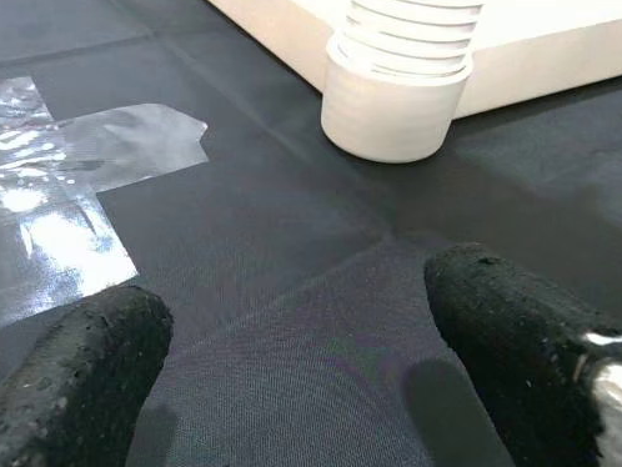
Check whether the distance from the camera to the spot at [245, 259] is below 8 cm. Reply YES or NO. NO
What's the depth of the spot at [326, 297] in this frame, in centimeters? Maybe 16.3 cm.
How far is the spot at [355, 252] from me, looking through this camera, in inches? It's 7.0 in away.
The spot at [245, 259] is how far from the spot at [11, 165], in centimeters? Looks like 10.7 cm.
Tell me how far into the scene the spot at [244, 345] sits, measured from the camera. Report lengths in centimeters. Somewhere near 14.6 cm.
